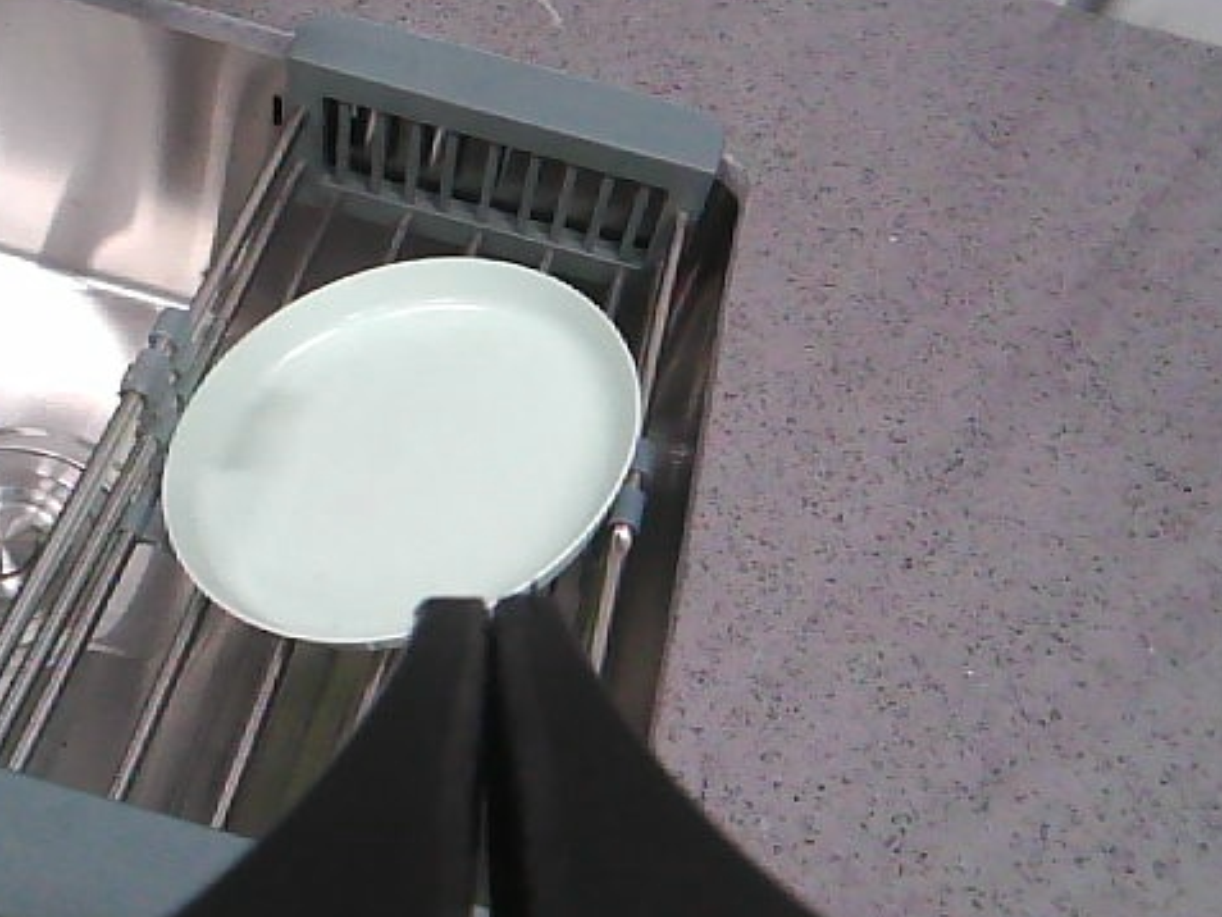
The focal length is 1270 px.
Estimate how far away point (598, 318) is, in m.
0.48
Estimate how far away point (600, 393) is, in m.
0.47
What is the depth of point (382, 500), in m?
0.47
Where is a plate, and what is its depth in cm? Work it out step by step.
Position in the image: (421, 436)
Edge pixels: (173, 541), (628, 355)
Span in pixels = √((628 − 173)² + (541 − 355)²) = 492 px
Real span ≈ 17.9 cm
Distance = focal length × real span / span in pixels = 1270 × 17.9 / 492 = 46.2 cm
